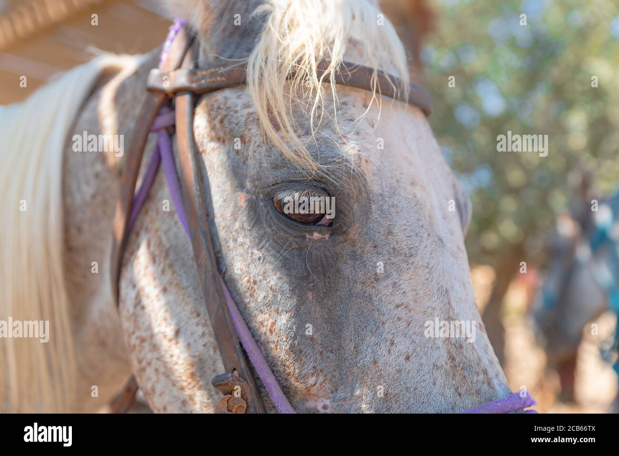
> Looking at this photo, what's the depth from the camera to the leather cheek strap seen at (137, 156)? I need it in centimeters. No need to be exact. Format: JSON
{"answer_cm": 59}
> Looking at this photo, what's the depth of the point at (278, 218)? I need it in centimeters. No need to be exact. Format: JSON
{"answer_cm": 53}
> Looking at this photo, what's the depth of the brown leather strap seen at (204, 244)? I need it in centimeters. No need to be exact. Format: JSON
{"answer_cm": 54}
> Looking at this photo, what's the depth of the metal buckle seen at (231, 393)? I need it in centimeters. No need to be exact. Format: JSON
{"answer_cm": 52}
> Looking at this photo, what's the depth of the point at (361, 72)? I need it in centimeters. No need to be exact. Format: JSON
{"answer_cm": 56}
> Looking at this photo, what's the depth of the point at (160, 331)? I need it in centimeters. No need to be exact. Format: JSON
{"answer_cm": 56}
